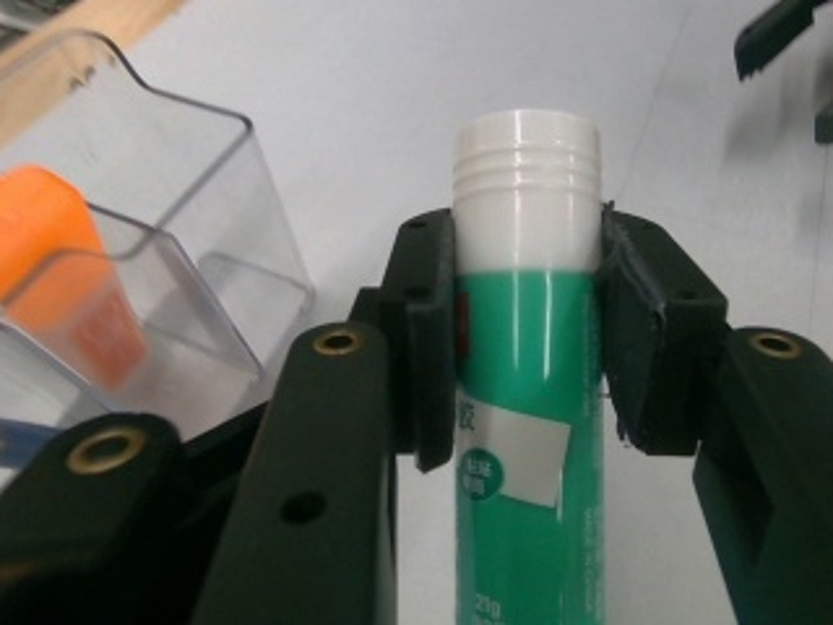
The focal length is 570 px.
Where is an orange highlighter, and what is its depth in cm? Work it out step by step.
Pixel: (16, 238)
Opposite edges: (8, 319), (94, 233)
Apparent size = √((94 - 8)² + (319 - 233)²) = 122 px
Real size ≈ 2.4 cm
Depth = focal length × real size / apparent size = 570 × 2.4 / 122 = 11.2 cm
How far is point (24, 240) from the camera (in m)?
0.114
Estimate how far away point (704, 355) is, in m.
0.077
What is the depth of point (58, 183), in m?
0.118
